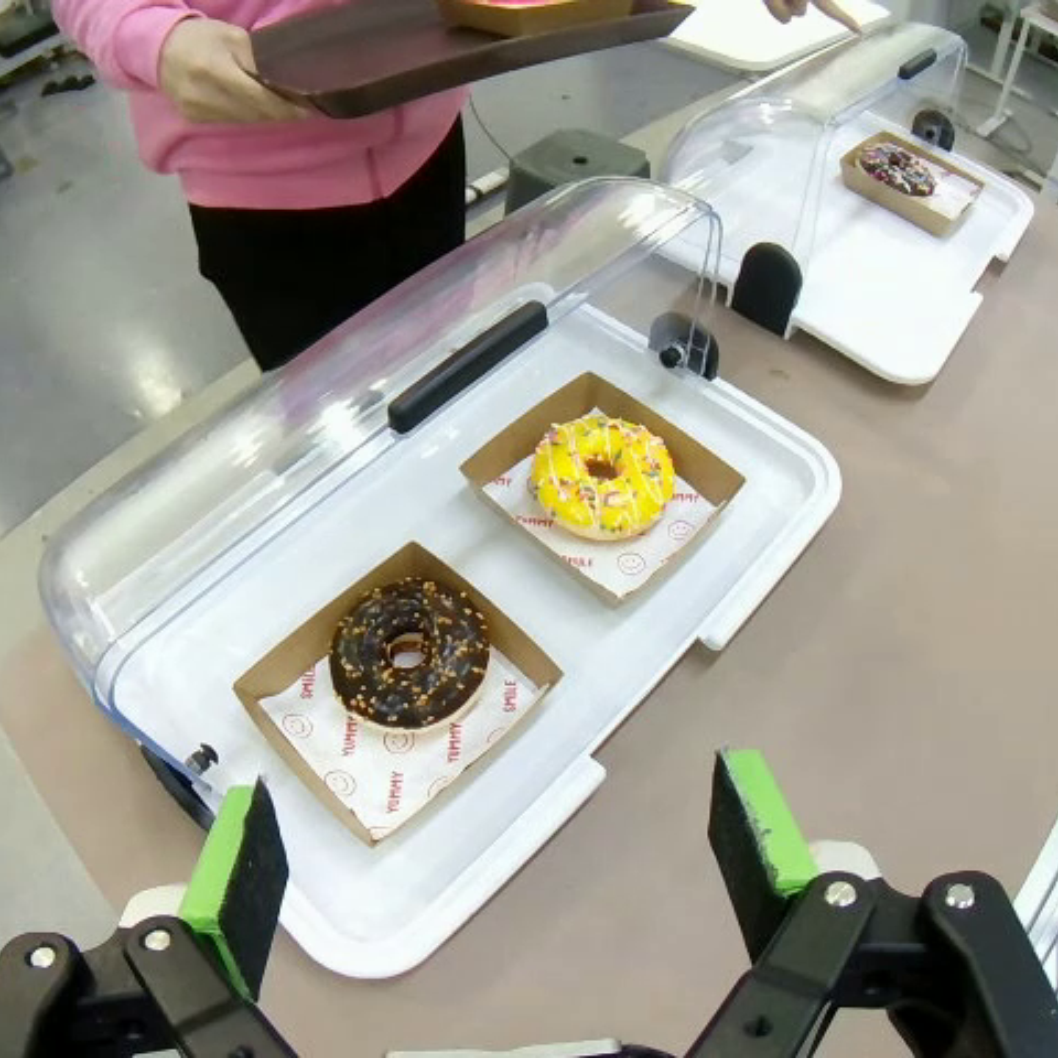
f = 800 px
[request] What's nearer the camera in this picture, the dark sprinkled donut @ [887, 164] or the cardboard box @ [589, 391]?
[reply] The cardboard box.
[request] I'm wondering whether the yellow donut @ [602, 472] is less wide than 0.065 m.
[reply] No.
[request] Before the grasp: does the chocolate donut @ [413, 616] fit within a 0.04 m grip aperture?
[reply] No.
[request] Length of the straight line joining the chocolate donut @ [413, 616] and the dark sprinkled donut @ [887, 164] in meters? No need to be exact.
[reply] Roughly 0.70 m.
